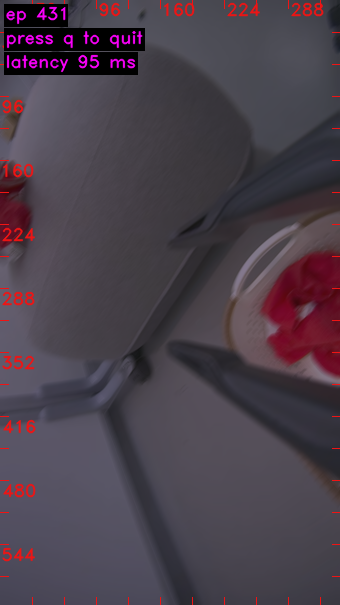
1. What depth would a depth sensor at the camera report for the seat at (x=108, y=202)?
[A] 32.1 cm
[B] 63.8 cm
A
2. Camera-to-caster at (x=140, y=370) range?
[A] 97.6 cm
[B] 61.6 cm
B
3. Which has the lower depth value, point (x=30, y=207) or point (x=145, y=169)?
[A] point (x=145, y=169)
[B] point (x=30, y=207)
A
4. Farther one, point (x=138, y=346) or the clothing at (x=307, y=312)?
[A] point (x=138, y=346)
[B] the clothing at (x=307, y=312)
A
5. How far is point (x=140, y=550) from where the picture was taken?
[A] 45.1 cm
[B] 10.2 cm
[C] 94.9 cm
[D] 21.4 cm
A
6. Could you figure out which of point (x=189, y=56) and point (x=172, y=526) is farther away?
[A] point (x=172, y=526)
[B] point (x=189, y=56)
B
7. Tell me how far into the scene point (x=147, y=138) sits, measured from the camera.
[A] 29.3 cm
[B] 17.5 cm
A
